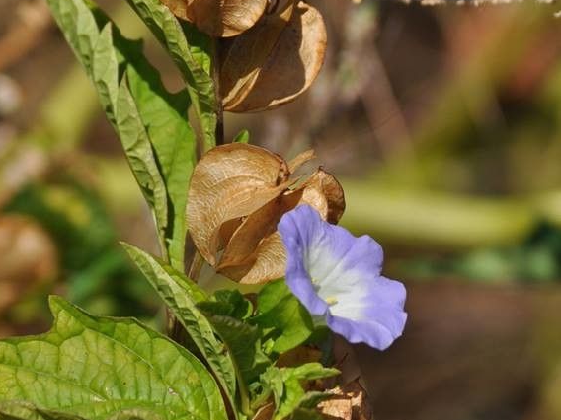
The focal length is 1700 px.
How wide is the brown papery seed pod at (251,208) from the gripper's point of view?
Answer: 0.027 meters.
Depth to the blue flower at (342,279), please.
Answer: 0.317 meters.
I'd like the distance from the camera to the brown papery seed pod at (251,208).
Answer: 0.313 meters.
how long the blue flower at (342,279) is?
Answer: 0.031 meters.
